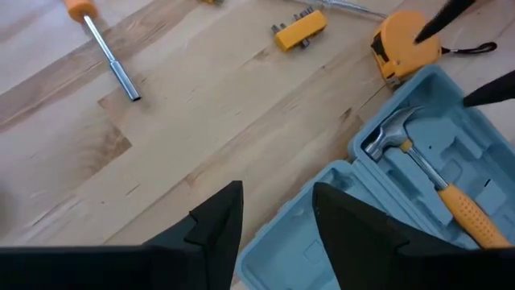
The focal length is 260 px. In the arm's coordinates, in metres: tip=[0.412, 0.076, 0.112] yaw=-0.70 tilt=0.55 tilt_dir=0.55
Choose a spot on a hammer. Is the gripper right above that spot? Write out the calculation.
Hammer: at (390, 137)
Spot straight below the gripper: (247, 192)
Error right in the picture ~ 0.122 m
Error up in the picture ~ 0.046 m
Picture right, in the arm's axes = (cos(yaw), sin(yaw)) = (cos(-0.70), sin(-0.70)) = (0.765, -0.644)
Picture up, in the arm's axes = (-sin(yaw), cos(yaw)) = (0.644, 0.765)
Move = error right * picture right + error up * picture up = 0.122 * (0.765, -0.644) + 0.046 * (0.644, 0.765) = (0.123, -0.043) m
Goal = tip + move = (0.412, 0.076) + (0.123, -0.043) = (0.535, 0.033) m
Distance to move = sqrt(0.123**2 + (-0.043)**2) = 0.130 m
Lined up (within 0.02 m)? 0.130 >= 0.02, so no
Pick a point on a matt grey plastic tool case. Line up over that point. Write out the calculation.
Matt grey plastic tool case: at (283, 263)
Spot straight below the gripper: (247, 192)
Error right in the picture ~ 0.030 m
Error up in the picture ~ -0.057 m
Picture right, in the arm's axes = (cos(yaw), sin(yaw)) = (cos(-0.70), sin(-0.70)) = (0.765, -0.644)
Picture up, in the arm's axes = (-sin(yaw), cos(yaw)) = (0.644, 0.765)
Move = error right * picture right + error up * picture up = 0.030 * (0.765, -0.644) + (-0.057) * (0.644, 0.765) = (-0.014, -0.063) m
Goal = tip + move = (0.412, 0.076) + (-0.014, -0.063) = (0.398, 0.013) m
Distance to move = sqrt((-0.014)**2 + (-0.063)**2) = 0.065 m
Lined up before the move (within 0.02 m)? 0.065 >= 0.02, so no
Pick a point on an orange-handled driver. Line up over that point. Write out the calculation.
Orange-handled driver: at (83, 11)
Spot straight below the gripper: (247, 192)
Error right in the picture ~ -0.135 m
Error up in the picture ~ 0.141 m
Picture right, in the arm's axes = (cos(yaw), sin(yaw)) = (cos(-0.70), sin(-0.70)) = (0.765, -0.644)
Picture up, in the arm's axes = (-sin(yaw), cos(yaw)) = (0.644, 0.765)
Move = error right * picture right + error up * picture up = -0.135 * (0.765, -0.644) + 0.141 * (0.644, 0.765) = (-0.012, 0.195) m
Goal = tip + move = (0.412, 0.076) + (-0.012, 0.195) = (0.400, 0.271) m
Distance to move = sqrt((-0.012)**2 + 0.195**2) = 0.195 m
Lined up before the move (within 0.02 m)? 0.195 >= 0.02, so no
